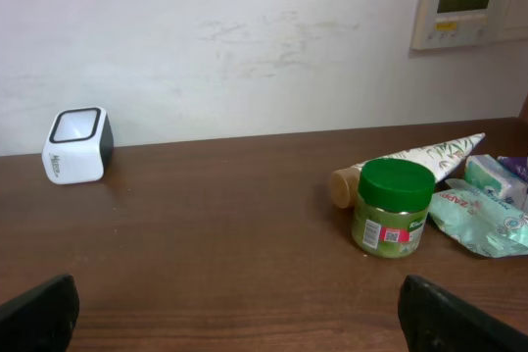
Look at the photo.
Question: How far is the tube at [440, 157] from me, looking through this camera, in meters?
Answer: The range from the camera to the tube at [440, 157] is 0.409 m.

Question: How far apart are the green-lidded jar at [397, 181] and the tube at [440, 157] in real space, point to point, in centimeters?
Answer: The tube at [440, 157] lies at a distance from the green-lidded jar at [397, 181] of about 16.5 cm.

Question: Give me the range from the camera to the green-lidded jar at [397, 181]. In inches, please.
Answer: From where the picture was taken, the green-lidded jar at [397, 181] is about 11.6 in away.

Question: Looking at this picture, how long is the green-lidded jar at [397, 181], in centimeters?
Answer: The estimated length of the green-lidded jar at [397, 181] is 10.0 cm.

